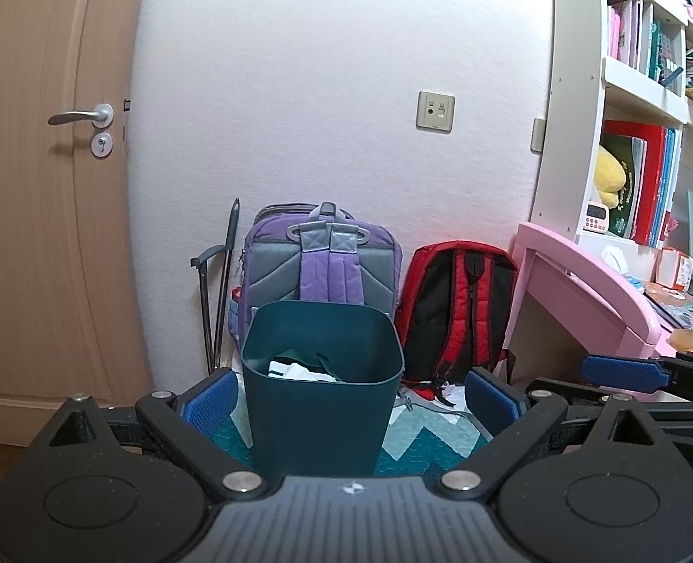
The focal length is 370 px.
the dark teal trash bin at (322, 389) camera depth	44 cm.
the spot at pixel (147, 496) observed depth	5 cm.
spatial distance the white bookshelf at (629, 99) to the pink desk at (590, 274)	42 cm.
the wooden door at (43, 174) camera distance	60 cm.
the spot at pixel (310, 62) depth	70 cm.
